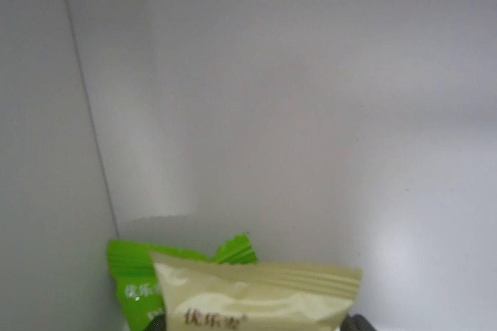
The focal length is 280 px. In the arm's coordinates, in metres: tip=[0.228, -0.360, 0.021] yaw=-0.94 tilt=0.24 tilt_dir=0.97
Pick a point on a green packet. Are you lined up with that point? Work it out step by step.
Green packet: at (130, 262)
Spot straight below the gripper: (246, 314)
Offset right in the picture ~ -0.037 m
Offset up in the picture ~ 0.019 m
Picture right, in the arm's axes = (cos(yaw), sin(yaw)) = (cos(-0.94), sin(-0.94)) = (0.590, -0.808)
Picture up, in the arm's axes = (-sin(yaw), cos(yaw)) = (0.808, 0.590)
Move = offset right * picture right + offset up * picture up = -0.037 * (0.590, -0.808) + 0.019 * (0.808, 0.590) = (-0.006, 0.041) m
Target = tip + move = (0.228, -0.360) + (-0.006, 0.041) = (0.222, -0.319) m
Distance to move = sqrt((-0.006)**2 + 0.041**2) = 0.041 m
Lined up (within 0.02 m)? 0.041 >= 0.02, so no
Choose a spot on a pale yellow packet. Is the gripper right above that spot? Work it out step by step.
Pale yellow packet: at (251, 319)
Spot straight below the gripper: (246, 314)
Offset right in the picture ~ 0.003 m
Offset up in the picture ~ 0.019 m
Picture right, in the arm's axes = (cos(yaw), sin(yaw)) = (cos(-0.94), sin(-0.94)) = (0.590, -0.808)
Picture up, in the arm's axes = (-sin(yaw), cos(yaw)) = (0.808, 0.590)
Move = offset right * picture right + offset up * picture up = 0.003 * (0.590, -0.808) + 0.019 * (0.808, 0.590) = (0.017, 0.009) m
Target = tip + move = (0.228, -0.360) + (0.017, 0.009) = (0.245, -0.351) m
Distance to move = sqrt(0.017**2 + 0.009**2) = 0.019 m
Lined up (within 0.02 m)? 0.019 < 0.02, so yes
